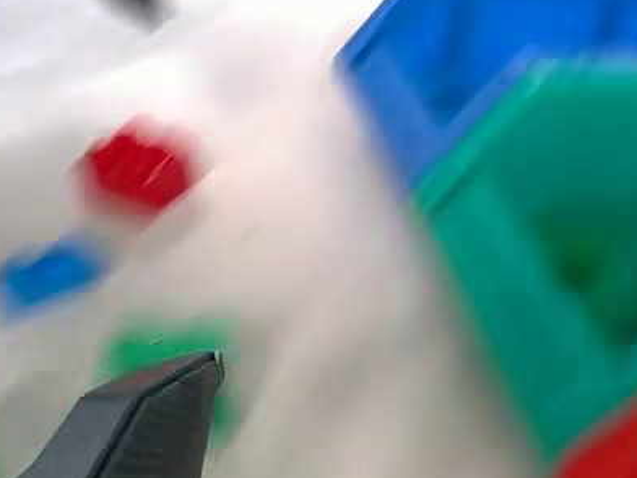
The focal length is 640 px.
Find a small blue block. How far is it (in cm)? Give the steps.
Pixel: (34, 278)
Endpoints: (40, 252), (57, 297)
Apparent size = √((57 − 40)² + (297 − 252)²) = 48 px
True size ≈ 1.6 cm
Depth = focal length × true size / apparent size = 640 × 1.6 / 48 = 21.3 cm
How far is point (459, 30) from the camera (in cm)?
30.9
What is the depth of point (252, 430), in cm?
18.7
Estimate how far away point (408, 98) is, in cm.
25.2
